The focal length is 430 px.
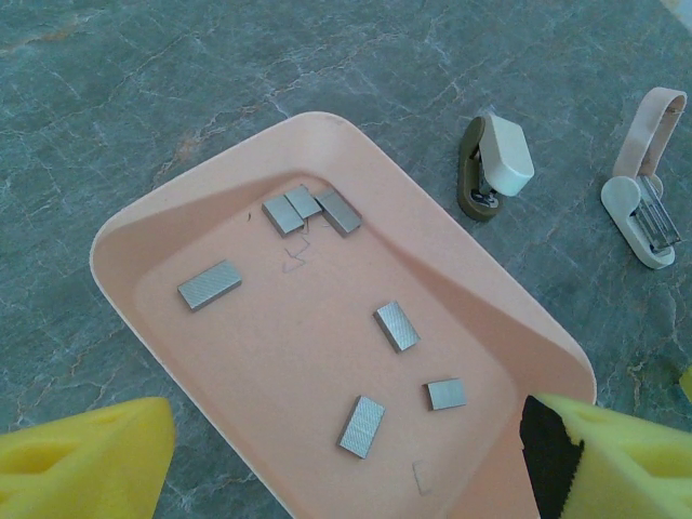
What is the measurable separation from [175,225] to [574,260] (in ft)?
0.773

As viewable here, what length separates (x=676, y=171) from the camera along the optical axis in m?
0.342

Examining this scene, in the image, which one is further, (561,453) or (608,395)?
(608,395)

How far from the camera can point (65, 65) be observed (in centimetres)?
22.5

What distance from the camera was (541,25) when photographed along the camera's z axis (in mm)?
382

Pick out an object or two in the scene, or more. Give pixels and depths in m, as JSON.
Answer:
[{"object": "pink-and-white stapler", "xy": [640, 205], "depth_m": 0.280}, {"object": "salmon-pink tray", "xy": [487, 314], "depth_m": 0.207}]

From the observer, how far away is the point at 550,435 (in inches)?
3.16

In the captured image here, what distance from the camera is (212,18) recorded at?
0.887 feet

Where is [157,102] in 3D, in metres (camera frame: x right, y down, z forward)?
(-0.100, -0.087, 0.231)

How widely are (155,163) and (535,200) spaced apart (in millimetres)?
233

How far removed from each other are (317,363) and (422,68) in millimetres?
230

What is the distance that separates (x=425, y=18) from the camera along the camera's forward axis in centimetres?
33.6

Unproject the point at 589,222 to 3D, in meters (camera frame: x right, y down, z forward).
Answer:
(0.169, -0.026, 0.287)

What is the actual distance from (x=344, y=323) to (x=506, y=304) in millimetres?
76

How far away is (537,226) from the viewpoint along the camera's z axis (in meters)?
0.271

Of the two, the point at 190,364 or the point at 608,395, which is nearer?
the point at 190,364

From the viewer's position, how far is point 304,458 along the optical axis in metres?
0.175

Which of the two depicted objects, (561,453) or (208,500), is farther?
(208,500)
